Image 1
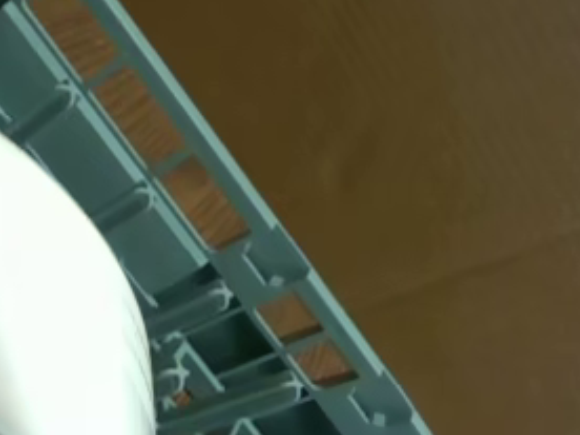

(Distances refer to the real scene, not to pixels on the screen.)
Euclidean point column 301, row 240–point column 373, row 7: 7 inches
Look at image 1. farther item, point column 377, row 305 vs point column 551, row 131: Point column 377, row 305
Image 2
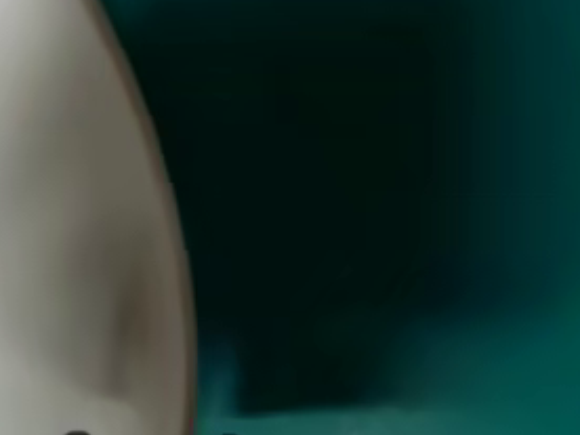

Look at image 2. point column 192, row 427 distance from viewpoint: 4 inches
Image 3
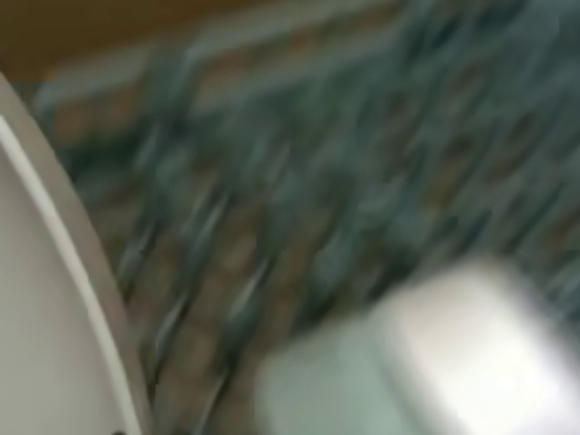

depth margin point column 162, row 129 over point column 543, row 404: 5 inches
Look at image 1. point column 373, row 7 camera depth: 17 inches
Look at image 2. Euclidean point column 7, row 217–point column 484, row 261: 3 inches
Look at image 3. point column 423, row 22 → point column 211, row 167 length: 7 inches
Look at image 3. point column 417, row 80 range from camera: 19 inches
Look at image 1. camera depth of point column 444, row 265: 20 inches
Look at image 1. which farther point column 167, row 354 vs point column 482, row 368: Point column 482, row 368
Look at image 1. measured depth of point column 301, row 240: 21 inches
